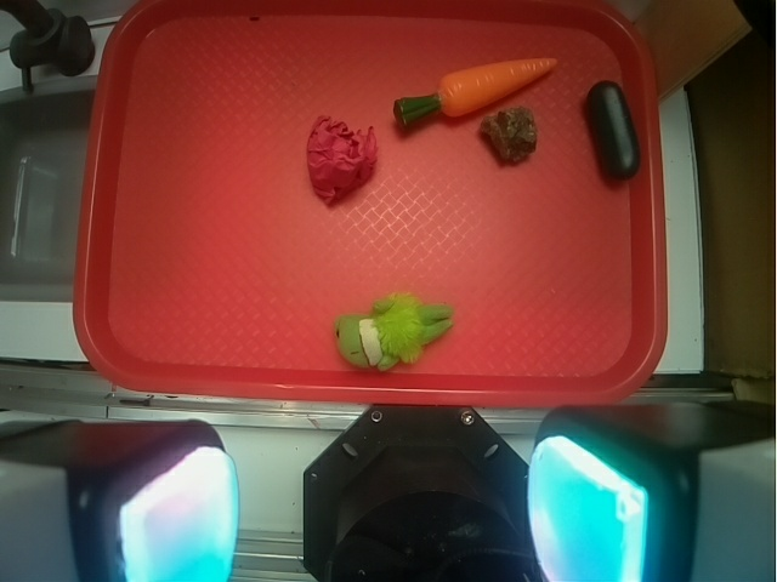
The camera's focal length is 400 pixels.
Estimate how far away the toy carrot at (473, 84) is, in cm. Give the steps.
Actual size ≈ 2.6 cm
Edges: (469, 69), (481, 106)
Apparent size = sqrt((481 - 469)^2 + (106 - 69)^2) = 39 px
Distance from the camera = focal length * actual size / apparent size = 400 * 2.6 / 39 = 26.7 cm
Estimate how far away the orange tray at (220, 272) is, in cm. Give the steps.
Actual size ≈ 41.3 cm
Edges: (83, 203), (662, 203)
Apparent size = 662 - 83 = 579 px
Distance from the camera = focal length * actual size / apparent size = 400 * 41.3 / 579 = 28.5 cm
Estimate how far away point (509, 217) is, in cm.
28.5
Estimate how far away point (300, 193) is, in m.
0.288
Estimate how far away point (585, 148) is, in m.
0.287
